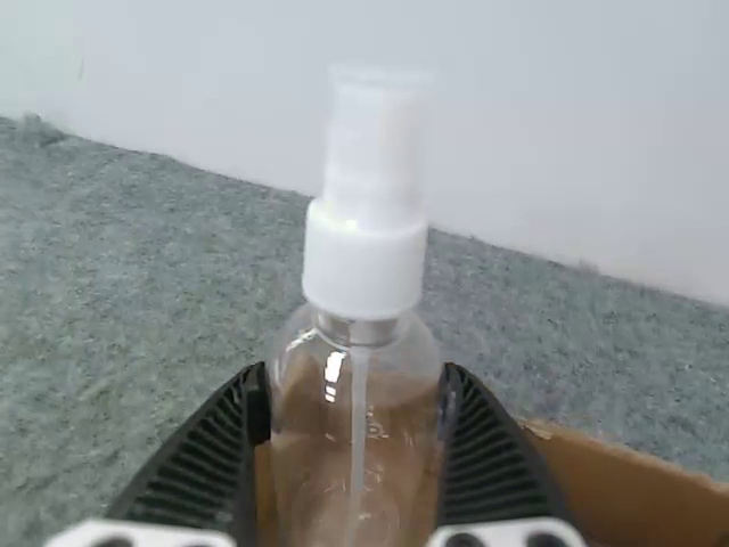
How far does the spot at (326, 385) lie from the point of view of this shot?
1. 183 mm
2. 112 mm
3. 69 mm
2.
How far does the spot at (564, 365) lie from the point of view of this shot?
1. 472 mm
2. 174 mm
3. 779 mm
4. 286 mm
4.
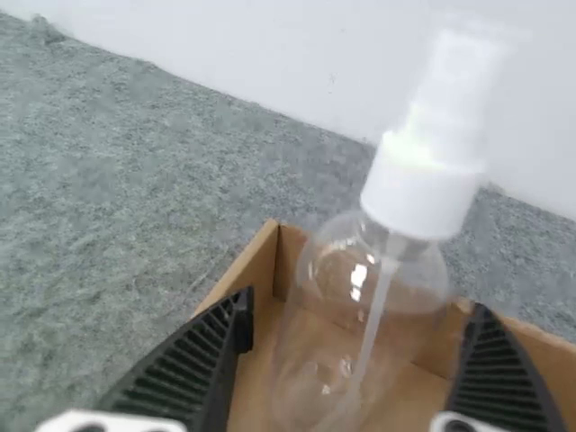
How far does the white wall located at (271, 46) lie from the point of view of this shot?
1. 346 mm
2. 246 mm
1.
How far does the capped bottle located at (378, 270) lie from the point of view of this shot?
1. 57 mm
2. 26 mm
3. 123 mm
3.
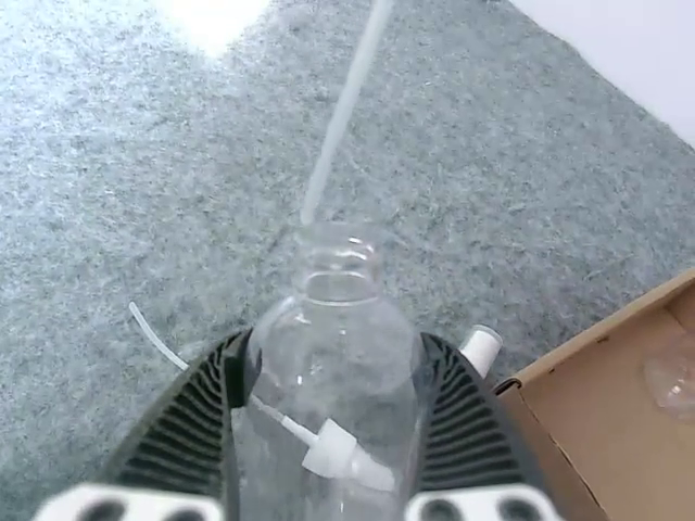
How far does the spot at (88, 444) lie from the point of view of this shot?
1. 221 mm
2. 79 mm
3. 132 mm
1.
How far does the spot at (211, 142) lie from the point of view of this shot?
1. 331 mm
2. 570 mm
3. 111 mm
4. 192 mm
1.
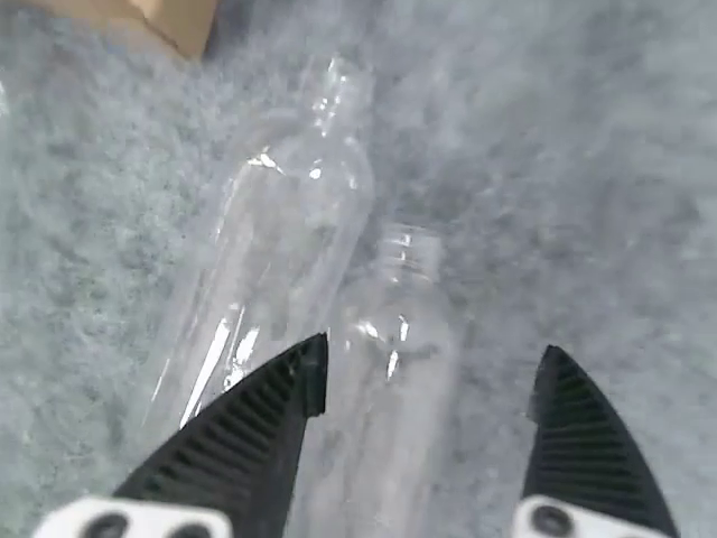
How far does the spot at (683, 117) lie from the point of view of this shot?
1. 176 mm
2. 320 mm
1.
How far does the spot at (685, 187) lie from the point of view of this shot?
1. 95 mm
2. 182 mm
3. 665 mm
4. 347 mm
2.
